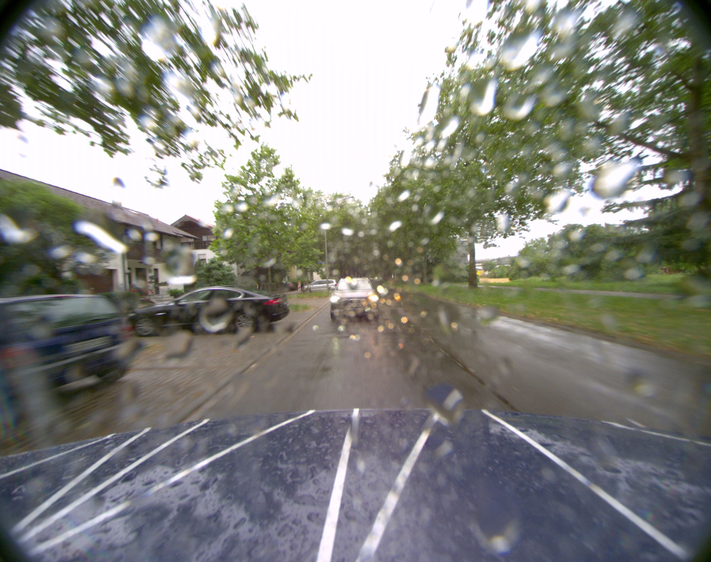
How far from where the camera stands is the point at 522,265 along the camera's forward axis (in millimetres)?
53731

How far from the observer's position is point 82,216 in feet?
36.8

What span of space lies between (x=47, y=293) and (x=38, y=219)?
391 cm

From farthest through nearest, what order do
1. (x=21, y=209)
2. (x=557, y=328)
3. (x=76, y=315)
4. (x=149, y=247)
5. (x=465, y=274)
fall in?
(x=465, y=274) → (x=149, y=247) → (x=21, y=209) → (x=557, y=328) → (x=76, y=315)

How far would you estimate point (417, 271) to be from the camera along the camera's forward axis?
7232 cm

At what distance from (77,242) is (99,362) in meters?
10.4

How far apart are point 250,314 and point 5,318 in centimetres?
469

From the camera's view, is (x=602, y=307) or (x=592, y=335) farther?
(x=602, y=307)

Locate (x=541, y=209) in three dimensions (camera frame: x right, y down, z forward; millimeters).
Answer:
(7851, -3138, 10596)

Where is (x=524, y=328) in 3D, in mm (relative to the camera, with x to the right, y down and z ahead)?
(5646, 1512, 8396)

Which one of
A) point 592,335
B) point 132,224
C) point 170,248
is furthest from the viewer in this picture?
point 170,248

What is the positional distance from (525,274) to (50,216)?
6432cm

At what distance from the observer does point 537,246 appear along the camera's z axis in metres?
77.8

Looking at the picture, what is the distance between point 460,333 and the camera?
7.43m

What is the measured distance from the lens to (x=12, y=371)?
103 inches

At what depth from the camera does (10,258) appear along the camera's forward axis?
8598 mm

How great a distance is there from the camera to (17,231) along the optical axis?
8.59 metres

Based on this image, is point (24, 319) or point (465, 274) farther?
point (465, 274)

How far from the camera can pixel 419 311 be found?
12306mm

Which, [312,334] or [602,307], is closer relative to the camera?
[312,334]

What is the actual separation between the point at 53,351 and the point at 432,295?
1999 centimetres

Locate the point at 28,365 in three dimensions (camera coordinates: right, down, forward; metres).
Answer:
(-3.62, 0.90, 2.76)

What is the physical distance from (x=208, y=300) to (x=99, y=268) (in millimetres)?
9702
